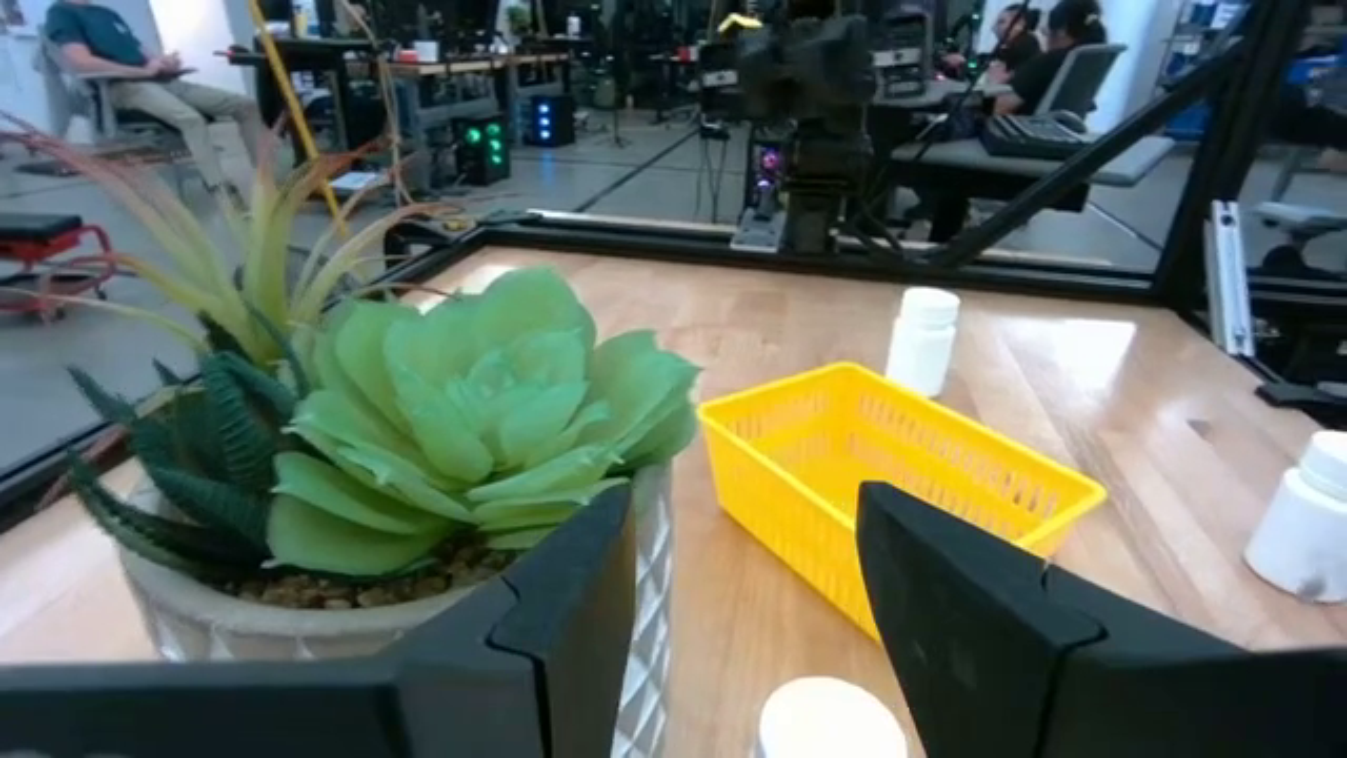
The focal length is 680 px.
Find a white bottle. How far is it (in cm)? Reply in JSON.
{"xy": [929, 314], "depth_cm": 48.2}
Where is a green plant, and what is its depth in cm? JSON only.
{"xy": [474, 417], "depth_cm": 14.7}
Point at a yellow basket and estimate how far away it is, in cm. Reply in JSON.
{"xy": [826, 430], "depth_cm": 39.3}
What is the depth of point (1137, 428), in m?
0.483
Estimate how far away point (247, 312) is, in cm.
16.3
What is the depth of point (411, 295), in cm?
65.4
